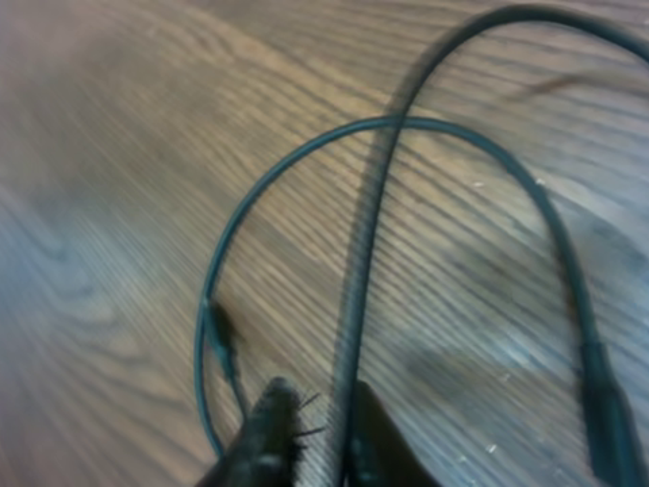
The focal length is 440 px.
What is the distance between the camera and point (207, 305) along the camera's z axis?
0.20 meters

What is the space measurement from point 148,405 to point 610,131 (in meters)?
0.22

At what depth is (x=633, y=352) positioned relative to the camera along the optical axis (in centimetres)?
12.5

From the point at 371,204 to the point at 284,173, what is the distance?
45 mm

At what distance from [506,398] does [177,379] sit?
0.14m

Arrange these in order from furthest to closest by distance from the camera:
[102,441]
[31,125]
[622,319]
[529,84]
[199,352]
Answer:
[31,125] → [102,441] → [199,352] → [529,84] → [622,319]

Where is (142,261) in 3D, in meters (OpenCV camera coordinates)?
(-0.096, 0.010, 0.231)

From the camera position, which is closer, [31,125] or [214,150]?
[214,150]

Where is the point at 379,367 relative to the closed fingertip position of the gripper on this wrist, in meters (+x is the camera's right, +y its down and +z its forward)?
(0.019, 0.011, 0.066)

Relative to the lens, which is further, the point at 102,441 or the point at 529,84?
the point at 102,441

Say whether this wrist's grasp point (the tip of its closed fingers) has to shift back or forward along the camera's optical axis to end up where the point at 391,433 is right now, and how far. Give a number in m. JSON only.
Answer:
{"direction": "back", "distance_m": 0.025}

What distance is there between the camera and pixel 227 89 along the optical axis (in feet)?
0.72

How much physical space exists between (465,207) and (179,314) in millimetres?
142

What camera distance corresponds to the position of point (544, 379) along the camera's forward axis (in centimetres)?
13.5

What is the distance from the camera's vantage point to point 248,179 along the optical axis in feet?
0.67

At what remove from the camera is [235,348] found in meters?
0.19

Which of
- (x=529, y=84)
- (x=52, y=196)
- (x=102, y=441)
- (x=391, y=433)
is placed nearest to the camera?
(x=391, y=433)

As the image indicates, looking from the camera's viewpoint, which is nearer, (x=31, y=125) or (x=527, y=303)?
(x=527, y=303)

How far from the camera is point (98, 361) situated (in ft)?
0.78

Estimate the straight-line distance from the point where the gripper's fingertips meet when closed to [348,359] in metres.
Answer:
0.07

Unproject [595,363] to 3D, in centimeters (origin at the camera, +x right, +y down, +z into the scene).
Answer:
(8.0, 3.5, 12.8)

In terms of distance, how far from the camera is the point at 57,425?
246mm

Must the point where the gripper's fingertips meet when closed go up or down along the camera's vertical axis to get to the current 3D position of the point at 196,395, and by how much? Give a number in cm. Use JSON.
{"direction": "down", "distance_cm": 3.4}

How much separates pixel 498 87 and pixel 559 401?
4.21 inches

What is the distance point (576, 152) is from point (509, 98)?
30mm

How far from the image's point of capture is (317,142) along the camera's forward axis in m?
0.19

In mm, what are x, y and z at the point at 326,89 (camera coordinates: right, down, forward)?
(1, -67, 191)
